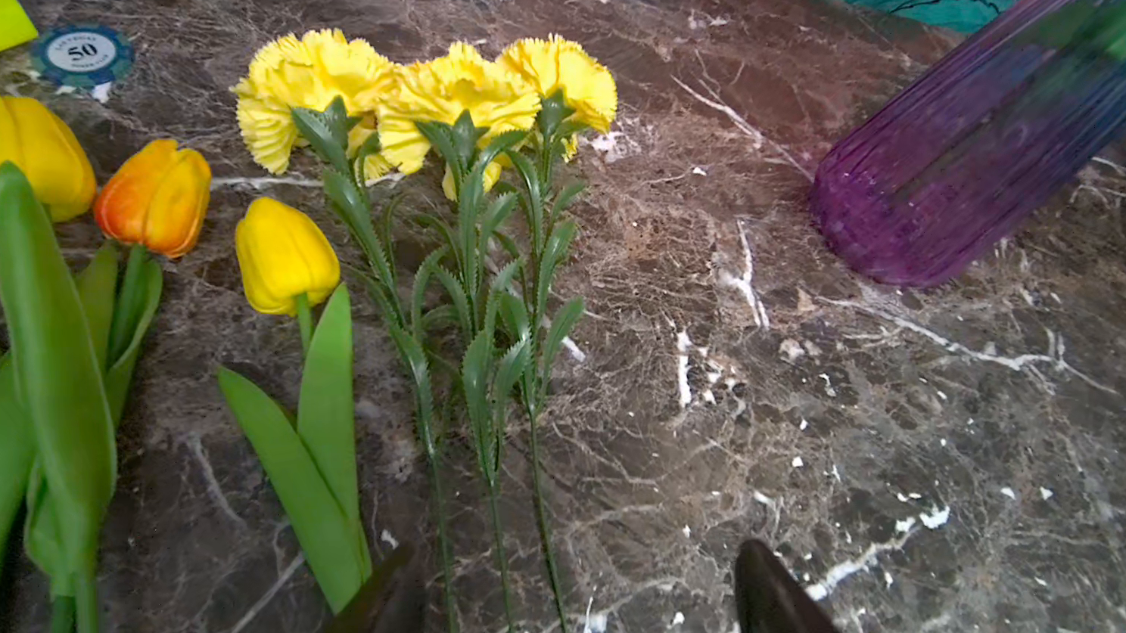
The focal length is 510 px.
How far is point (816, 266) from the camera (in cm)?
32.5
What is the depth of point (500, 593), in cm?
19.2
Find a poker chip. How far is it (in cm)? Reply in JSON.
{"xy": [81, 54], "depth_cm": 24.9}
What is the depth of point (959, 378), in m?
0.311
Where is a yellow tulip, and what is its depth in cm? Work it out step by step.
Position in the image: (282, 246)
Opposite edges: (275, 200), (297, 301)
Size in pixels = √((297 - 275)² + (301 - 200)²) = 103 px
Actual size ≈ 4.0 cm
Distance = focal length × actual size / size in pixels = 510 × 4.0 / 103 = 19.8 cm
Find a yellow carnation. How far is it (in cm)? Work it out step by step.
Position in the image: (454, 86)
Opposite edges: (379, 130), (518, 75)
Size in pixels = √((518 - 379)² + (130 - 75)²) = 149 px
Actual size ≈ 7.0 cm
Distance = focal length × actual size / size in pixels = 510 × 7.0 / 149 = 24.0 cm
